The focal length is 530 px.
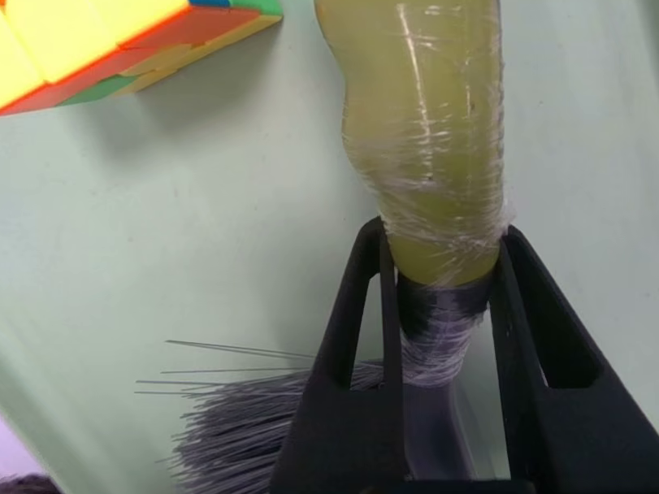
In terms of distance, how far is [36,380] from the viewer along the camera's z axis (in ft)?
0.75

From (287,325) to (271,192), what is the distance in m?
0.05

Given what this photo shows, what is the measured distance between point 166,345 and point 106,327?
24 mm

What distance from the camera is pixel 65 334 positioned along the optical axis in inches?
8.55

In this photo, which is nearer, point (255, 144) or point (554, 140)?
point (554, 140)

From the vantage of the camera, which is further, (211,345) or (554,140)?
(211,345)

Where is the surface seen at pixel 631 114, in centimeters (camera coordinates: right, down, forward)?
(8.7, -3.8, 14.0)

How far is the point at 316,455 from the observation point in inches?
2.91

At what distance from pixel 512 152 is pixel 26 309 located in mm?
189

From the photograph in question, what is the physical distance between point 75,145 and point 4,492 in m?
0.17

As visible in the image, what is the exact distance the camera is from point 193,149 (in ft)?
0.58

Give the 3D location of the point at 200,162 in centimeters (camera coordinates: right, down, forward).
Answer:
(-4.1, -2.7, 17.7)

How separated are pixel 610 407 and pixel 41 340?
0.703 feet

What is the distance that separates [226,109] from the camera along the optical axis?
16.8 cm

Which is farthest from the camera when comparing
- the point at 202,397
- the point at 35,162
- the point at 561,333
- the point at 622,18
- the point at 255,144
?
the point at 202,397

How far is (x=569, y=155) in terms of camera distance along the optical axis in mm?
148

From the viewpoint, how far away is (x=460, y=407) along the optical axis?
0.595 ft

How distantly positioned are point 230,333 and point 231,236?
0.04 meters

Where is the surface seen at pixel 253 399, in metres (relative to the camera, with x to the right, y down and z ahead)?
(-0.028, 0.058, 0.205)

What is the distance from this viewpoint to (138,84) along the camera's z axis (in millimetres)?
161

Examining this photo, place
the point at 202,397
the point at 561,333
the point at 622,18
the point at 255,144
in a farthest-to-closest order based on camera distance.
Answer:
1. the point at 202,397
2. the point at 255,144
3. the point at 622,18
4. the point at 561,333

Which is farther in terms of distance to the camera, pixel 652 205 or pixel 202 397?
pixel 202 397

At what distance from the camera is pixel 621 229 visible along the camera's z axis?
0.499ft
